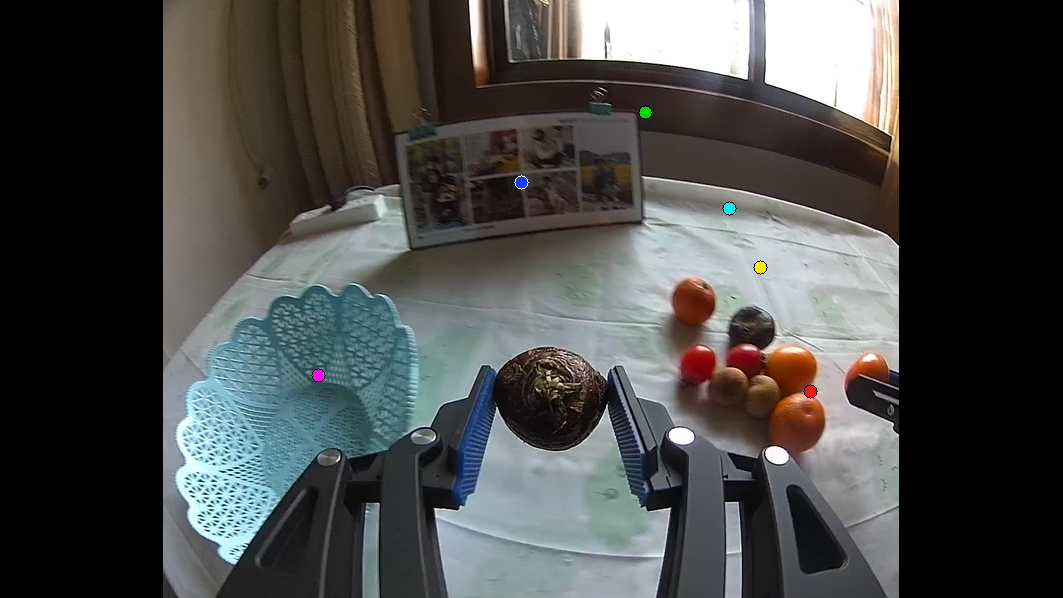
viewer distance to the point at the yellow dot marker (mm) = 299
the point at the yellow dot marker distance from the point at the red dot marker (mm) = 170
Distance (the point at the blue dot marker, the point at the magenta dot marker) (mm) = 293
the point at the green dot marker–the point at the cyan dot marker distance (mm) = 364
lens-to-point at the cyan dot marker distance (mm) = 414
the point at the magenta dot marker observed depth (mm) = 221
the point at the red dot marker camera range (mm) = 174
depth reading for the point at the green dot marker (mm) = 627
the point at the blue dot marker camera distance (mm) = 363
